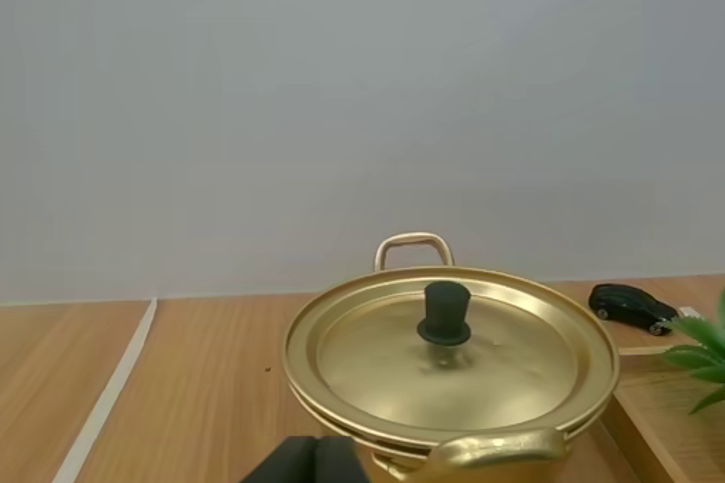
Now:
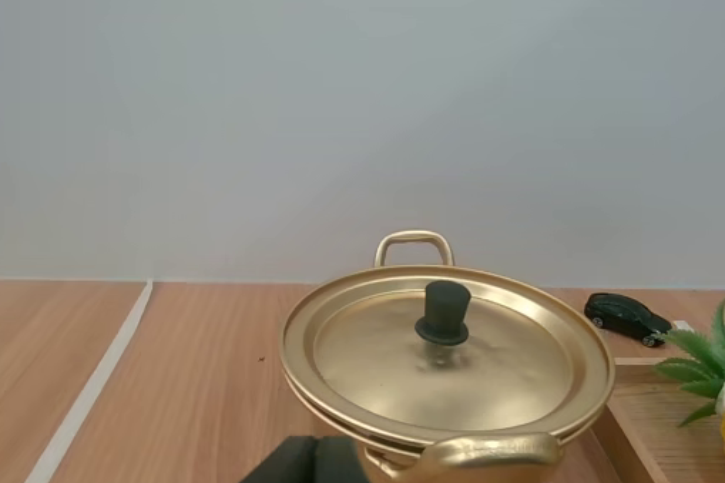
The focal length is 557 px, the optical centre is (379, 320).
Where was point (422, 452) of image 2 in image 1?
[428, 454]
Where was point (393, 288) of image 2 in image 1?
[393, 292]
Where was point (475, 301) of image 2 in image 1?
[475, 299]
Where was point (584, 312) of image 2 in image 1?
[588, 304]
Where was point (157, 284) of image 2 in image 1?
[161, 301]
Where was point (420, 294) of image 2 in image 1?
[420, 296]
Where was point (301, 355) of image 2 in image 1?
[304, 363]
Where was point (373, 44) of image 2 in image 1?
[361, 51]
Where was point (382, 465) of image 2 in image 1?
[390, 468]
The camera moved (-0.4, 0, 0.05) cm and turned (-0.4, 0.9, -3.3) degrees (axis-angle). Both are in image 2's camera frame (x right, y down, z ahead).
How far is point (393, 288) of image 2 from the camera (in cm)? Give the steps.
Match in image 1: (393, 292)
Lens distortion: small
Corrected for the turn = (393, 292) rotated by (0.4, -0.9, 3.3) degrees = (386, 289)
Disparity in x = 386 - 393 = -7 px, too small to triangulate
Estimated depth ~ 34.7 cm
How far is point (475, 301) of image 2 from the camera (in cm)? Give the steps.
Match in image 1: (475, 299)
Lens distortion: small
Corrected for the turn = (475, 299) rotated by (0.4, -0.9, 3.3) degrees = (467, 300)
Disparity in x = 467 - 475 = -8 px, too small to triangulate
Estimated depth ~ 33.6 cm
